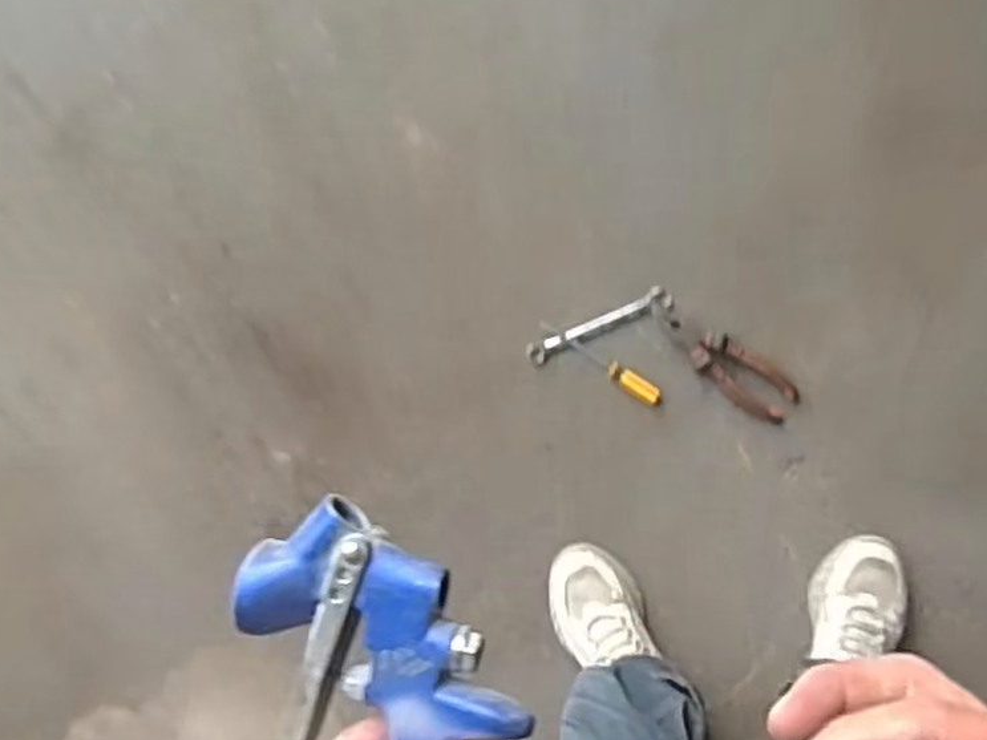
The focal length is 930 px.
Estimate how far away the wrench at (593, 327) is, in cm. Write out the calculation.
Edge pixels: (526, 352), (673, 300)
Actual size across the line of sight ~ 19.0 cm
Size in pixels = sqrt((673 - 526)**2 + (352 - 300)**2) = 156 px
Depth = focal length * actual size / size in pixels = 930 * 19.0 / 156 = 113.3 cm
